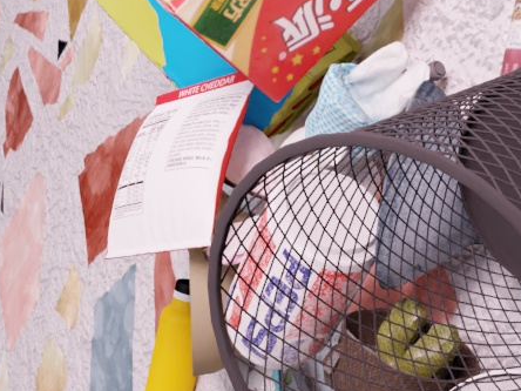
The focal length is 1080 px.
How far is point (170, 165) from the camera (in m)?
0.783
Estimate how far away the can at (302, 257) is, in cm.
71.3
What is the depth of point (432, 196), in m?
0.653
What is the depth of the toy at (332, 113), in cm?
77.0
